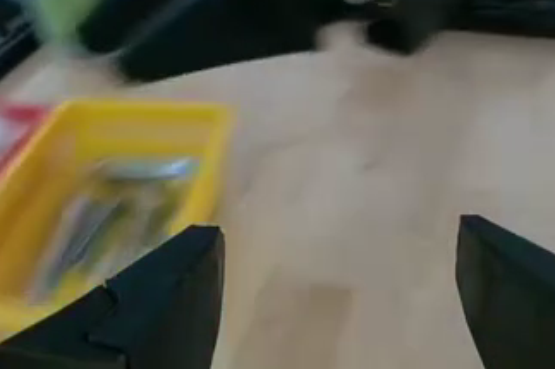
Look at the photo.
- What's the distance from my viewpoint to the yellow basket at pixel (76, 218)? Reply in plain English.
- 341 millimeters from the camera.
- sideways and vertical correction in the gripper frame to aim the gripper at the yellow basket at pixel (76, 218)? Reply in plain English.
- Move the gripper 140 millimeters to the left and 108 millimeters down.
